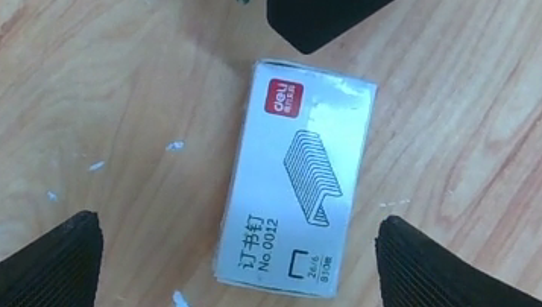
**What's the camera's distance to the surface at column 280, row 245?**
about 0.161 meters

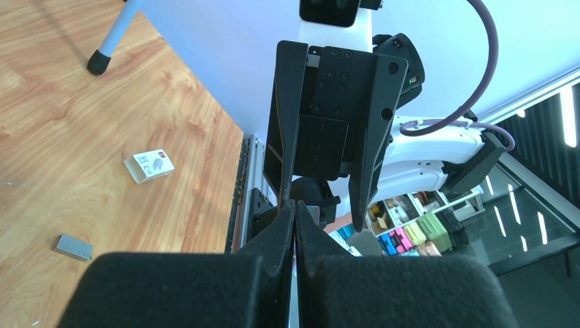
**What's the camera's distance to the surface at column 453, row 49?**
about 0.655 meters

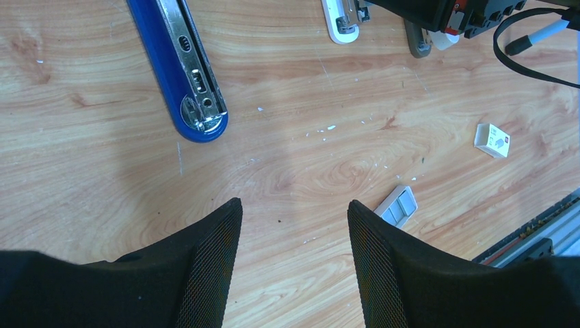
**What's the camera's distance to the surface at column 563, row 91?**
about 0.516 meters

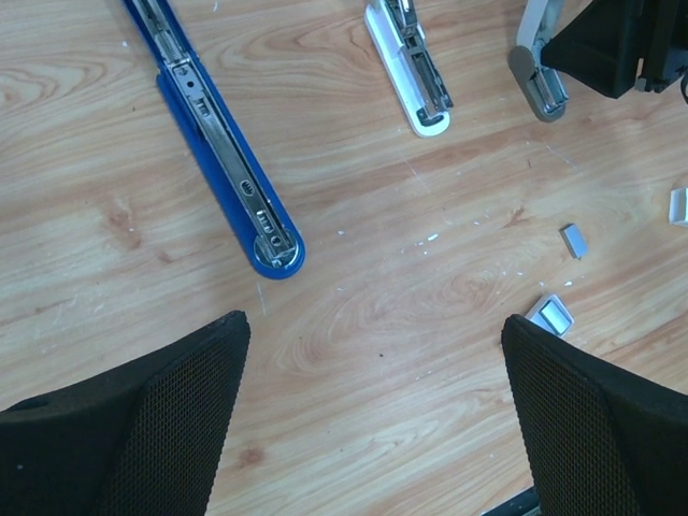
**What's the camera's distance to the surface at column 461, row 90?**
about 0.358 meters

